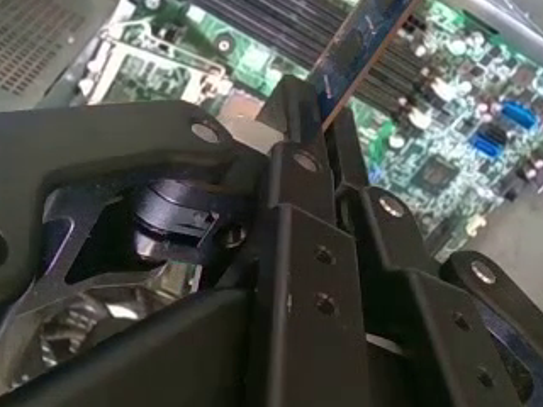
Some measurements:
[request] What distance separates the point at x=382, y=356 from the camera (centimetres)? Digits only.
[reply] 9.0
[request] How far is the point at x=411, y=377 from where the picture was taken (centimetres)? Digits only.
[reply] 8.7
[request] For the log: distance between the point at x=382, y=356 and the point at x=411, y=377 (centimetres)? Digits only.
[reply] 0.5
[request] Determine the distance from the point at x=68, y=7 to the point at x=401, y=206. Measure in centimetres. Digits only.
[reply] 24.7
